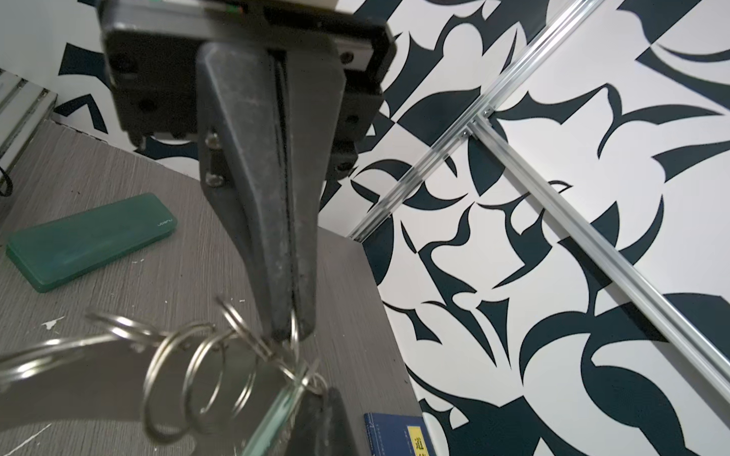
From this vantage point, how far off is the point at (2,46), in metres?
The point at (2,46) has a depth from the camera of 0.448 m.

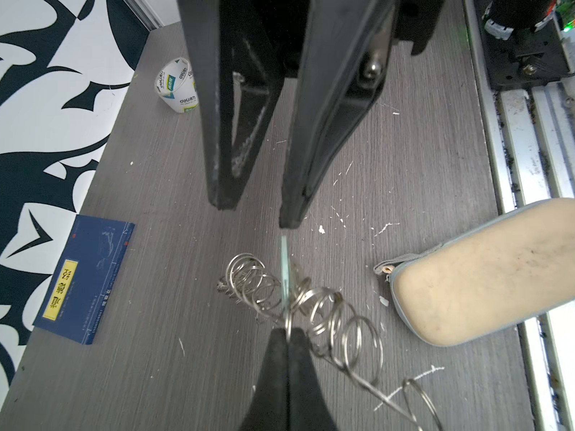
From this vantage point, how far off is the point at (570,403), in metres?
The point at (570,403) has a depth from the camera of 0.207 m.

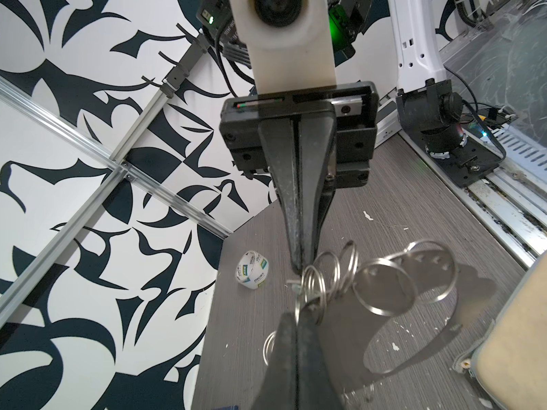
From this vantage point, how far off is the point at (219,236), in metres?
The point at (219,236) has a depth from the camera of 0.983 m.

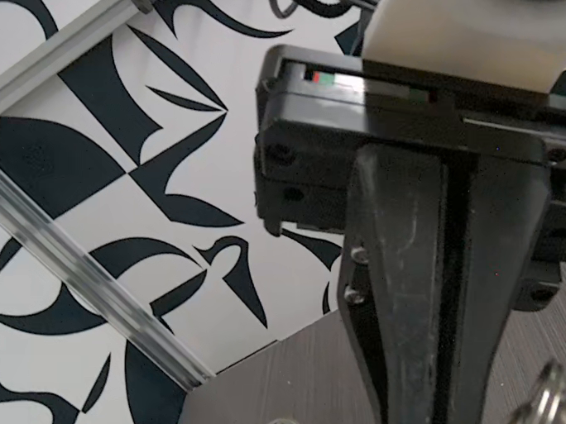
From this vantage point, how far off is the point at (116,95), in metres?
The point at (116,95) has a depth from the camera of 0.766 m.

